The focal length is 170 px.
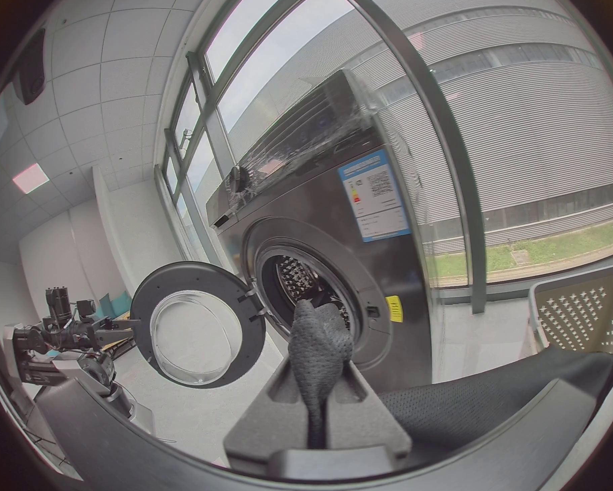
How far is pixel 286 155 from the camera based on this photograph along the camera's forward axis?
256mm

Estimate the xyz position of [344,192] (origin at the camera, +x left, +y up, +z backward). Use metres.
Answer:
(-0.052, 0.073, -0.233)

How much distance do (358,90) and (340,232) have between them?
0.646 feet

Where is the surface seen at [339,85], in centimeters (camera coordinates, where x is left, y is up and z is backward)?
(-4.0, 20.5, -17.1)

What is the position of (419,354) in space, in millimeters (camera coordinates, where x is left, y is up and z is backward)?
(-208, -203, -253)

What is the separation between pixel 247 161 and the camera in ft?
1.09

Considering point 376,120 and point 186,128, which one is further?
point 186,128

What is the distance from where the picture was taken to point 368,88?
0.554 feet

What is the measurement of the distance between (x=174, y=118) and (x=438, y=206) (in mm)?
3479

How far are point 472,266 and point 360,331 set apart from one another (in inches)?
24.37

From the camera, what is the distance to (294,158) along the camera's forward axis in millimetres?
249

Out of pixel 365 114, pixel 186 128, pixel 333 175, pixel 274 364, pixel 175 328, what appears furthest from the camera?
pixel 186 128

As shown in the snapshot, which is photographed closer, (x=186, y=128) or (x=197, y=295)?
(x=197, y=295)

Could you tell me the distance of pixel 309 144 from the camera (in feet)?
0.73

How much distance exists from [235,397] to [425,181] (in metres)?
1.38

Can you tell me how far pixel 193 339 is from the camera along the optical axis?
46.3 cm

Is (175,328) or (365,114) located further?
(175,328)

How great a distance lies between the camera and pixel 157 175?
2955 mm

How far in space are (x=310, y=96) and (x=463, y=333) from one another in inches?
36.93

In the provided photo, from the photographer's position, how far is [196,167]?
205.0 centimetres

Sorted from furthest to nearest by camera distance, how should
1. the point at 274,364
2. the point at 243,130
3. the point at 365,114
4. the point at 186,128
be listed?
the point at 186,128 → the point at 243,130 → the point at 274,364 → the point at 365,114

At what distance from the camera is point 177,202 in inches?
122.65

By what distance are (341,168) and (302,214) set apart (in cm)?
10.5
